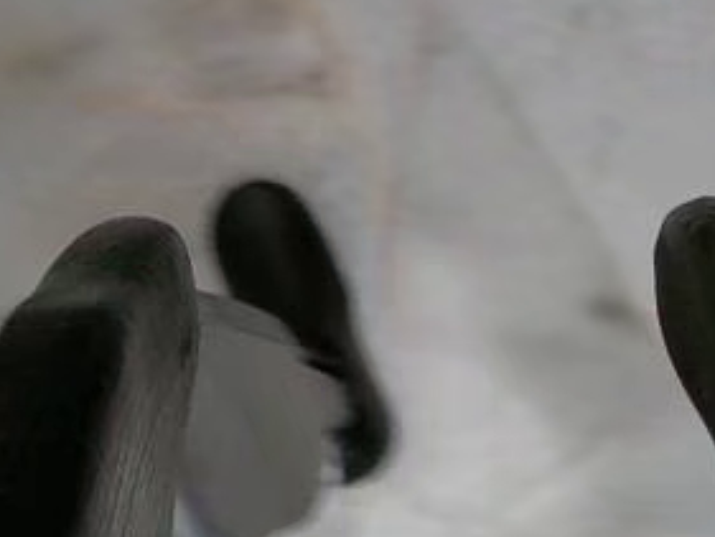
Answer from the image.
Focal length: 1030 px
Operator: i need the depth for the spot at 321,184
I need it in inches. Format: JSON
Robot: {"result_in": 25.6}
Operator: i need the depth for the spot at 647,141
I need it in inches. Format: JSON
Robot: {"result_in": 25.5}
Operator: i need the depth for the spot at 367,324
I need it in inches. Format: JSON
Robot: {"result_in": 26.2}
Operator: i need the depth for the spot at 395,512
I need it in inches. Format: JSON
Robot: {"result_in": 26.9}
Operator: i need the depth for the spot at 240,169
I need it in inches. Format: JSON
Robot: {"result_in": 25.6}
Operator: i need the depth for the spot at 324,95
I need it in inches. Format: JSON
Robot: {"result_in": 25.3}
